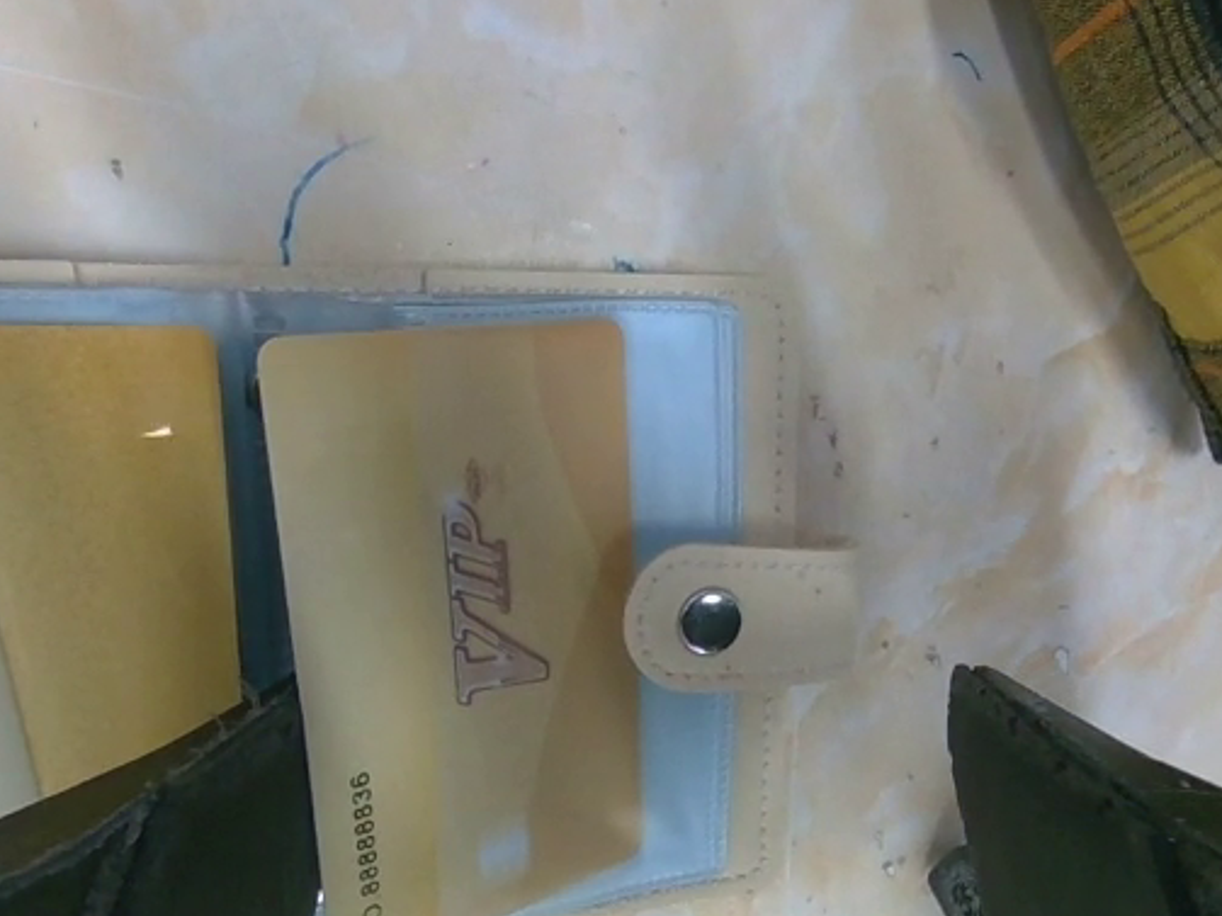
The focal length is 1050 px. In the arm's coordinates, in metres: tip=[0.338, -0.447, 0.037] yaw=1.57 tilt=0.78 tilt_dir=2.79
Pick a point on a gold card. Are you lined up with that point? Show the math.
Gold card: pixel (443, 426)
Spot straight below the gripper: (621, 677)
Error right in the picture ≈ -0.027 m
Error up in the picture ≈ 0.038 m
Picture right, in the arm's axes = (cos(yaw), sin(yaw)) = (cos(1.57), sin(1.57)) = (0.001, 1.000)
Picture up, in the arm's axes = (-sin(yaw), cos(yaw)) = (-1.000, 0.001)
Move = error right · picture right + error up · picture up = -0.027 · (0.001, 1.000) + 0.038 · (-1.000, 0.001) = (-0.038, -0.027) m
New position = tip + move = (0.338, -0.447) + (-0.038, -0.027) = (0.300, -0.474) m
Length of the move = √((-0.038)² + (-0.027)²) = 0.047 m
Lined up (within 0.02 m)? 0.047 ≥ 0.02, so no
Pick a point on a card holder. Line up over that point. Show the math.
Card holder: pixel (693, 329)
Spot straight below the gripper: (621, 677)
Error right in the picture ≈ 0.014 m
Error up in the picture ≈ 0.052 m
Picture right, in the arm's axes = (cos(yaw), sin(yaw)) = (cos(1.57), sin(1.57)) = (0.001, 1.000)
Picture up, in the arm's axes = (-sin(yaw), cos(yaw)) = (-1.000, 0.001)
Move = error right · picture right + error up · picture up = 0.014 · (0.001, 1.000) + 0.052 · (-1.000, 0.001) = (-0.052, 0.014) m
New position = tip + move = (0.338, -0.447) + (-0.052, 0.014) = (0.286, -0.433) m
Length of the move = √((-0.052)² + 0.014²) = 0.054 m
Already lined up (within 0.02 m)? 0.054 ≥ 0.02, so no
